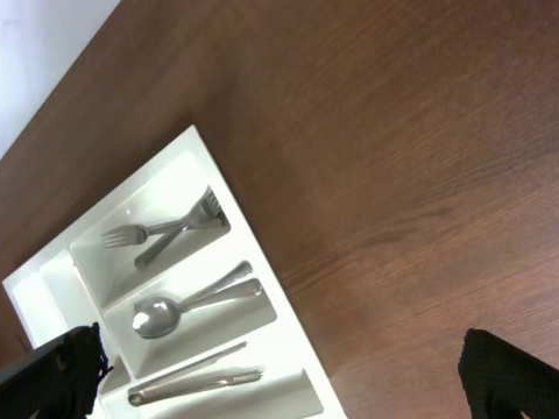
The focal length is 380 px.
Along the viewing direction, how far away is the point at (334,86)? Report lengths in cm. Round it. approx. 38 centimeters
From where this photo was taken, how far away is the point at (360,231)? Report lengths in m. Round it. approx. 0.38 meters
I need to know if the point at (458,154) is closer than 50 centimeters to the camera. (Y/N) Y
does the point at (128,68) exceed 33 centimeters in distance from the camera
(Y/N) Y
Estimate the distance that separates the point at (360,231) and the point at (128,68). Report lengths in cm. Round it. approx. 36 centimeters
